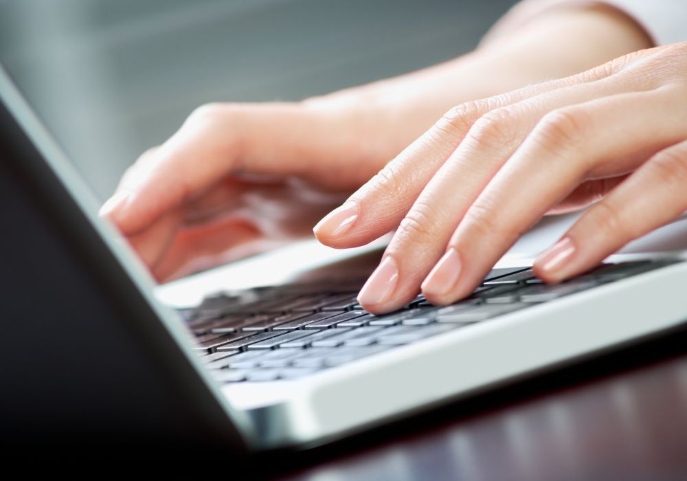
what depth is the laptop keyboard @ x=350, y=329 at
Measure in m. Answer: 0.337 metres
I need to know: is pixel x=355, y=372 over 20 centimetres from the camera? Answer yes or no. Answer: yes
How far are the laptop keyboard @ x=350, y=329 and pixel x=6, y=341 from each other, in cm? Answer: 9.8 centimetres
